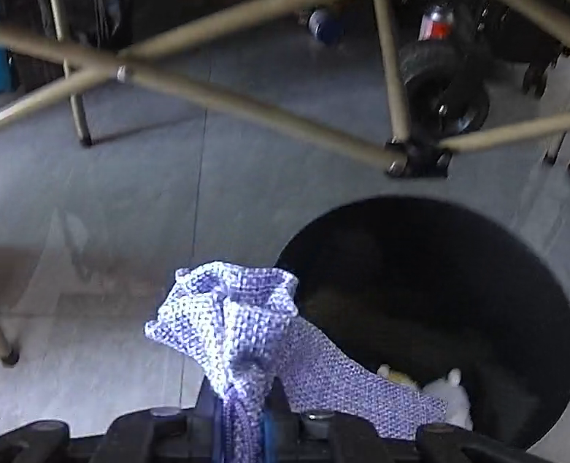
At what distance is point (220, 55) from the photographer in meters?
1.10

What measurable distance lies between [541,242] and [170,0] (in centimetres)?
105.7

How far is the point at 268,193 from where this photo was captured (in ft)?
2.67

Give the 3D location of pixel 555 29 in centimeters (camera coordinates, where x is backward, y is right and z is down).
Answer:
(-29.6, 17.0, -12.7)

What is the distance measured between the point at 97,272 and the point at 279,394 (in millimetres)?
622

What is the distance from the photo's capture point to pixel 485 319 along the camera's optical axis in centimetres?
44.4

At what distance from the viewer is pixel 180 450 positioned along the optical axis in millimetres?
90

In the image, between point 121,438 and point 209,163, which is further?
point 209,163

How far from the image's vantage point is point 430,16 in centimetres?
93.9

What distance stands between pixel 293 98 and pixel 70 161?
416mm

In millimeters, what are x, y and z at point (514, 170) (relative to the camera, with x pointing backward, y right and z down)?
(-888, 399, -108)

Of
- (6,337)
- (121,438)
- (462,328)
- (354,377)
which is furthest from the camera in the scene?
(6,337)

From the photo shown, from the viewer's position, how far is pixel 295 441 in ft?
0.31

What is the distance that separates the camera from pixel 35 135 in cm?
89.5

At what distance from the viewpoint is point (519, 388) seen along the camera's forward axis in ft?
1.31

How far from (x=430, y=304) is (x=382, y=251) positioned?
0.272 feet

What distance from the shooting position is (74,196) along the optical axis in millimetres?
789

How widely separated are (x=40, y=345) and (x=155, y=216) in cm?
25.2

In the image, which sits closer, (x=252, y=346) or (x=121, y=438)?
(x=121, y=438)

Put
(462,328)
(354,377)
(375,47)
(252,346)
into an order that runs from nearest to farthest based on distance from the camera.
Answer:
(252,346)
(354,377)
(462,328)
(375,47)

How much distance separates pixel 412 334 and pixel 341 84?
650 mm

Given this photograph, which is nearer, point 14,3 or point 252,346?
point 252,346

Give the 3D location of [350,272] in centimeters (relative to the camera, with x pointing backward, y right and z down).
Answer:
(-44.8, 5.4, 3.4)
